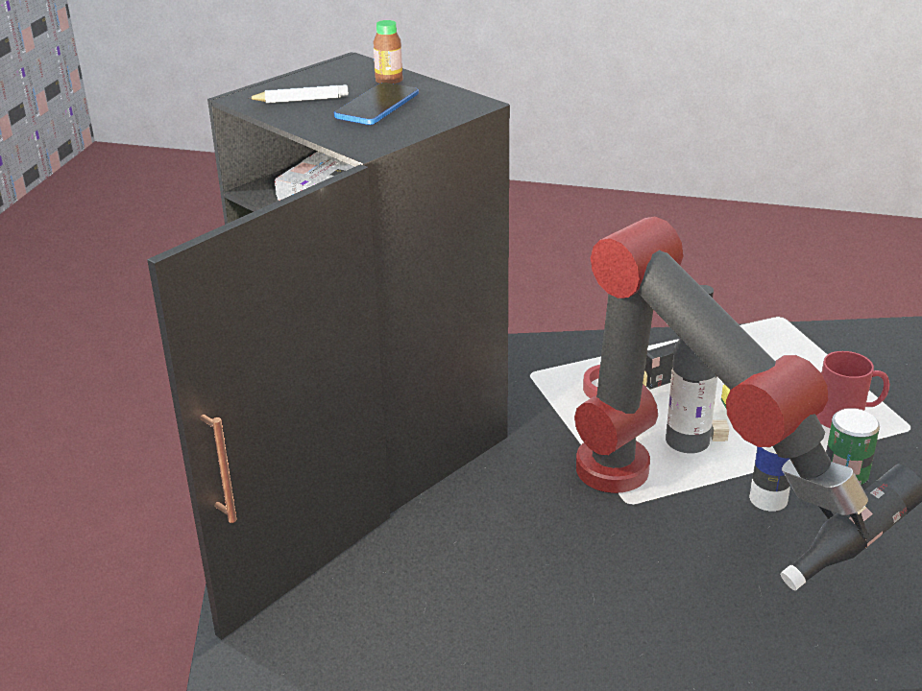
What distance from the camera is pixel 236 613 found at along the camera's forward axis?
1.668 m

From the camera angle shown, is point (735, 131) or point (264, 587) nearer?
point (264, 587)

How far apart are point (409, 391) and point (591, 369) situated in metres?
0.495

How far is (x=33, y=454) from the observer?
3200mm

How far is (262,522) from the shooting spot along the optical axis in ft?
5.383

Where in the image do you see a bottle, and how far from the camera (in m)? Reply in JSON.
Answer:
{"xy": [387, 53], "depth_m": 1.779}

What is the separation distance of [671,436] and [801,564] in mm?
446

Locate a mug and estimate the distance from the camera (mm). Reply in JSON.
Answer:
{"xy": [848, 384], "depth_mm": 2002}

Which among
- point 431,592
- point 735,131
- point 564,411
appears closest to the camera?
point 431,592

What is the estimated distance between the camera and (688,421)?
1.973 meters

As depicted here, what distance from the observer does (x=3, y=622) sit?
105.40 inches

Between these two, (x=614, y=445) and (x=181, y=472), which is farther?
(x=181, y=472)

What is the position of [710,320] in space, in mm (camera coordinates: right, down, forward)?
(342, -35, 1616)

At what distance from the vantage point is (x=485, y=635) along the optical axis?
1665 millimetres

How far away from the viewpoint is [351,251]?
1.582 m

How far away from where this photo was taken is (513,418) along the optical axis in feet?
6.889

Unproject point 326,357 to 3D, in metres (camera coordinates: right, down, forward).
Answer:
(-0.186, 0.017, 1.620)

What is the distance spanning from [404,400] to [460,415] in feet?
0.494

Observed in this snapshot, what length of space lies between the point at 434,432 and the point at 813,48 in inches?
109.67
